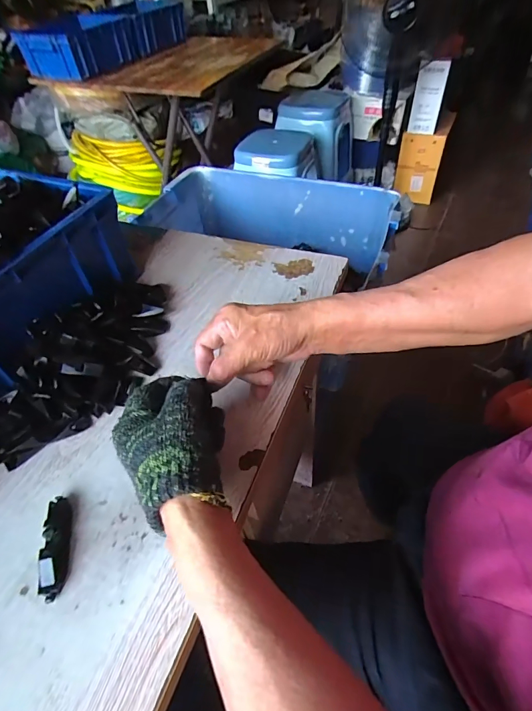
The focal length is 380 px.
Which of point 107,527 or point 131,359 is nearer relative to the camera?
point 107,527

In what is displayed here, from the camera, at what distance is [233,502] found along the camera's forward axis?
1.104 ft

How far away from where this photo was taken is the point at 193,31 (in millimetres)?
1638

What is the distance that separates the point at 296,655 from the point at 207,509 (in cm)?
10.3

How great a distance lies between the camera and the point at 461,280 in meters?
0.34

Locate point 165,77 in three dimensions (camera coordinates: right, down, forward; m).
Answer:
(-0.348, -0.962, 1.341)

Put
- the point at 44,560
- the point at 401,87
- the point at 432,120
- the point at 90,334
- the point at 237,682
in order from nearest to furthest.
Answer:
the point at 237,682 < the point at 44,560 < the point at 90,334 < the point at 401,87 < the point at 432,120

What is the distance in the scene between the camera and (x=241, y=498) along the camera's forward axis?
1.112 ft

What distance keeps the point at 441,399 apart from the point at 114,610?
3.993 feet

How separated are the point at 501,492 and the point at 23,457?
437mm

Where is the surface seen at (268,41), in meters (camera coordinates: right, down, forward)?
(0.009, -1.291, 1.594)

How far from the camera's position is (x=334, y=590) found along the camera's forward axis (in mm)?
447

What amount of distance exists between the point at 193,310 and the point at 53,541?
303mm

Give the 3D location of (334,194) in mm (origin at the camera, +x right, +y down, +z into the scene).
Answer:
(152, -356, 845)

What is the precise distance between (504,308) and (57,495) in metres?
0.44

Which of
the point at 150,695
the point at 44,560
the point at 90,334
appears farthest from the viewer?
the point at 90,334

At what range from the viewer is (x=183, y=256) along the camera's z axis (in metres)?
0.59

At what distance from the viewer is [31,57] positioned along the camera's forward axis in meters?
1.27

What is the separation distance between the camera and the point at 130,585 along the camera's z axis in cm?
29.8

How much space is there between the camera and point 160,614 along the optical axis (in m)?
0.28

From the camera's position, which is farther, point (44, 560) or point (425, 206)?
point (425, 206)

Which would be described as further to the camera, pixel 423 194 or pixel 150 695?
pixel 423 194

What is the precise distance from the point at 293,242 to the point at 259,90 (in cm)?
142.0
